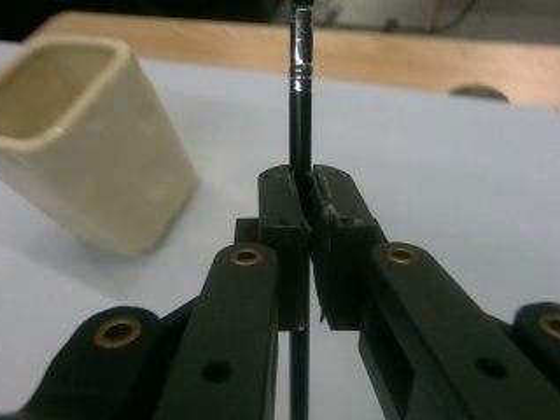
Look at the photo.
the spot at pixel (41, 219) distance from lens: 0.283 metres
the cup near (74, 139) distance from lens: 0.171 metres
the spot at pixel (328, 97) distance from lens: 0.308 metres
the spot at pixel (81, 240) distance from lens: 0.265 metres
